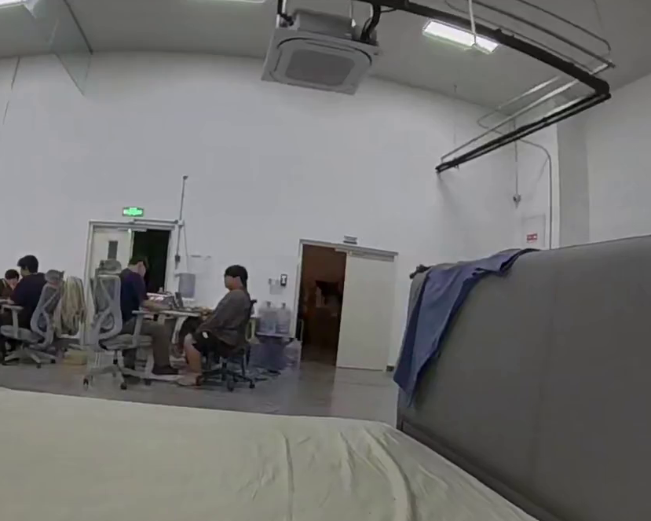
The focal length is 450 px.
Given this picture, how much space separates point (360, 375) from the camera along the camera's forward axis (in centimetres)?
701.4

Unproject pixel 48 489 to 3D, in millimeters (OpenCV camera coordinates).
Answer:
(-447, 360, 557)

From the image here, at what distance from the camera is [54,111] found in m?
6.83

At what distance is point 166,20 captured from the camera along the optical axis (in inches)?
255.23

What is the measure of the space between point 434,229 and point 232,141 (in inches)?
152.72

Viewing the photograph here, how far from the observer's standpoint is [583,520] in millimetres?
581

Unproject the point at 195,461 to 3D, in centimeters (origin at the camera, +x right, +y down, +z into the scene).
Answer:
(-26.2, 40.9, 82.1)

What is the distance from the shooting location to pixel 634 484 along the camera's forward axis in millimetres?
513

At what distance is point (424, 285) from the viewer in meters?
1.35

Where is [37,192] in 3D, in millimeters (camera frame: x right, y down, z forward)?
(-4831, -1402, 6598)

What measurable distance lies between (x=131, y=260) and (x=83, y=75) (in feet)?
11.67

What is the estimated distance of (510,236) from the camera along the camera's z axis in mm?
8507

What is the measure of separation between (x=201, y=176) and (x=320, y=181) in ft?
6.63

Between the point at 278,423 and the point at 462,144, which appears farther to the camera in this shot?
the point at 462,144

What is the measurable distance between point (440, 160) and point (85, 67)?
21.817ft

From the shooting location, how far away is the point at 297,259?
24.617 feet

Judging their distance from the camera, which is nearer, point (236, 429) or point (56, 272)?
point (236, 429)

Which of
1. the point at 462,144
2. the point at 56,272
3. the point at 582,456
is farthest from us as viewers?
the point at 462,144

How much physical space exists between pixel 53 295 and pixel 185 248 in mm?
2950

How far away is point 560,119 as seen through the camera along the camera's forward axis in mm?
5304

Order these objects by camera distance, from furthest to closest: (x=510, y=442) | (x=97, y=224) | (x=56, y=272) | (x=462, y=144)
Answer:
(x=462, y=144) → (x=97, y=224) → (x=56, y=272) → (x=510, y=442)

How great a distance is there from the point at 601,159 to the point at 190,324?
739.1 cm
